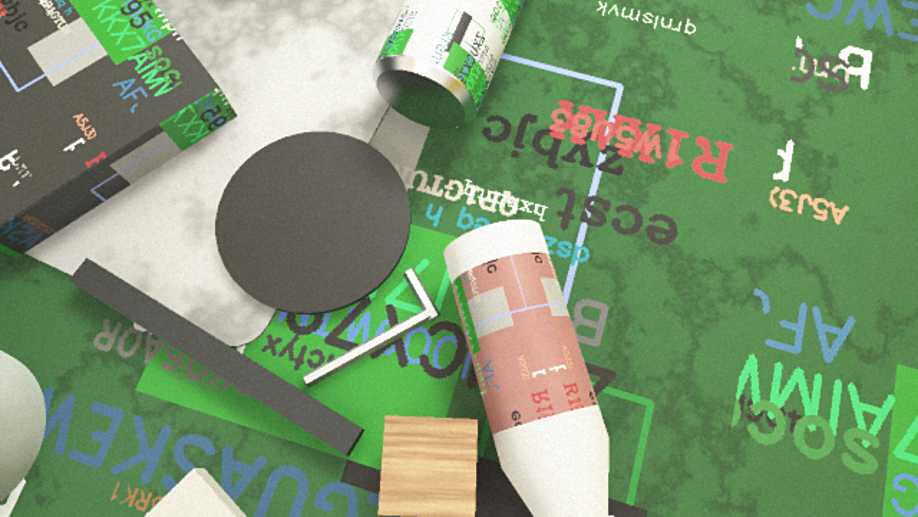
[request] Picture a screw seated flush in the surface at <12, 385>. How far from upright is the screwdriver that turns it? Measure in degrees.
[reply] 83
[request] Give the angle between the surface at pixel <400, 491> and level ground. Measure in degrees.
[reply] 0
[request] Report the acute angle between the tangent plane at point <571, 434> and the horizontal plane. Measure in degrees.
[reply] 13
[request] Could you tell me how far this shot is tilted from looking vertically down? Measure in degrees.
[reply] 18
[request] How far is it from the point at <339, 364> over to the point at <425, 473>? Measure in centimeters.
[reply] 6.9
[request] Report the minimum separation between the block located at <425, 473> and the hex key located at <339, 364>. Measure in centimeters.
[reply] 3.2
